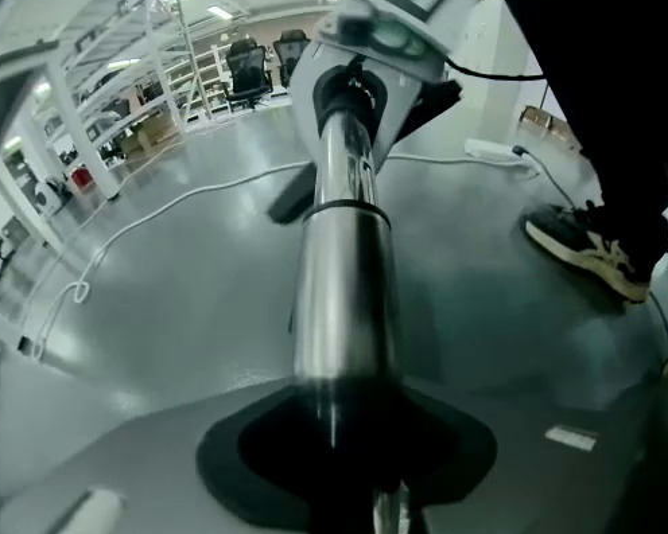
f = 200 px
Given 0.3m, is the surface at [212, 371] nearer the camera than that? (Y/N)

Y

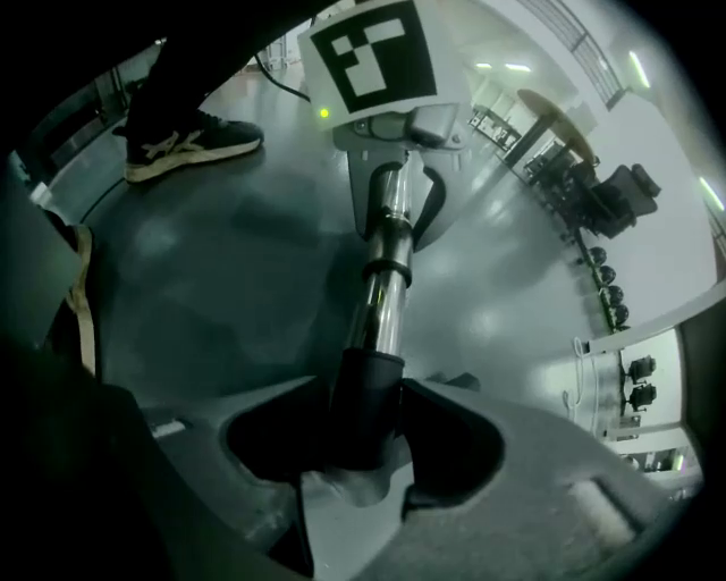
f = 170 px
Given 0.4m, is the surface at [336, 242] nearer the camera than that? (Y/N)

Y

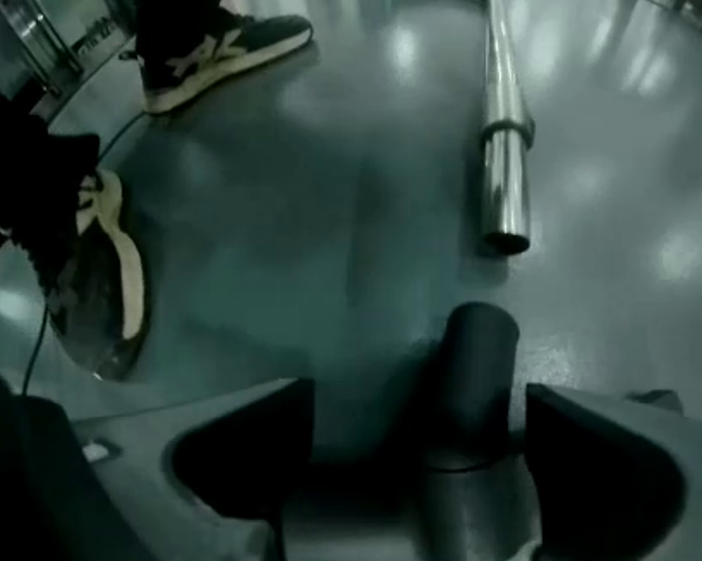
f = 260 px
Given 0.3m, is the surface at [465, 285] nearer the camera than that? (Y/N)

Y

